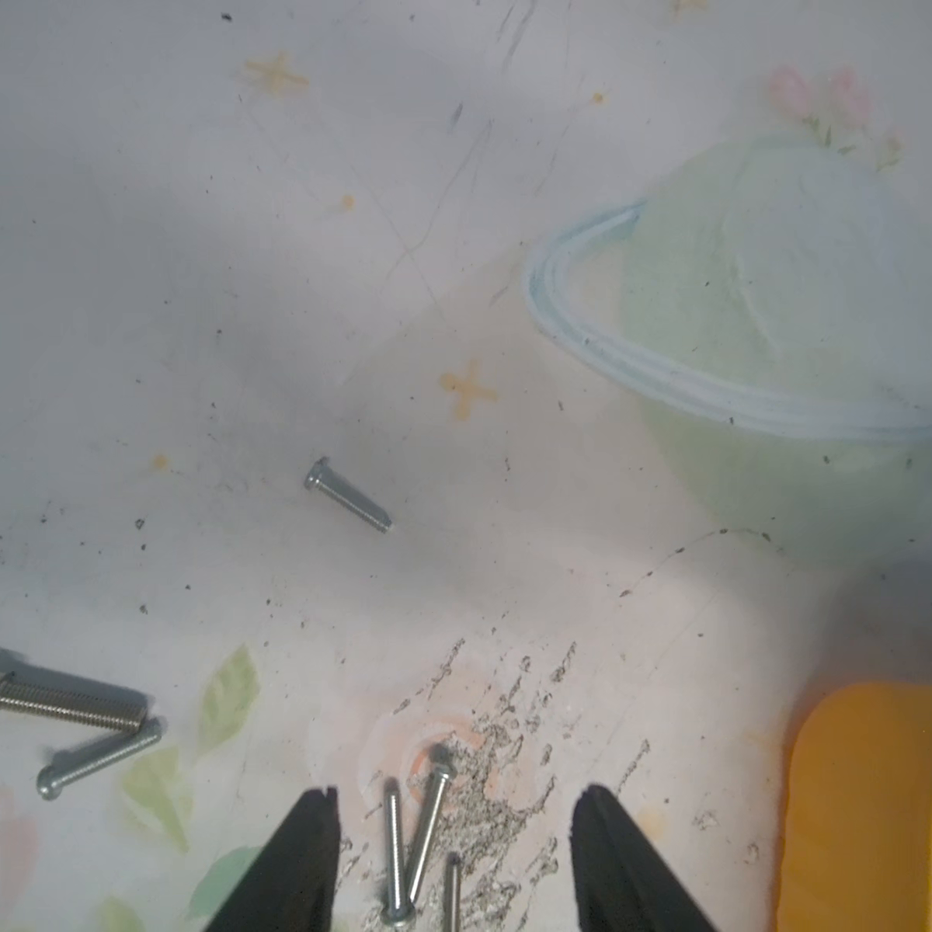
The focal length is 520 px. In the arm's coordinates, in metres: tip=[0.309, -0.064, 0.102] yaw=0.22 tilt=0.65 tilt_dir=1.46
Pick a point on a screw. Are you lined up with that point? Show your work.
Screw: at (323, 477)
Where the gripper would land, going straight down: (391, 690)
Error right in the image ≈ -0.025 m
Error up in the image ≈ 0.070 m
Image right, in the arm's axes = (cos(yaw), sin(yaw)) = (cos(0.22), sin(0.22)) = (0.976, 0.218)
Image up, in the arm's axes = (-sin(yaw), cos(yaw)) = (-0.218, 0.976)
Move = error right · image right + error up · image up = -0.025 · (0.976, 0.218) + 0.070 · (-0.218, 0.976) = (-0.040, 0.063) m
Goal = tip + move = (0.309, -0.064) + (-0.040, 0.063) = (0.269, -0.001) m
Distance to move = √((-0.040)² + 0.063²) = 0.075 m
Lined up (within 0.02 m)? 0.075 ≥ 0.02, so no
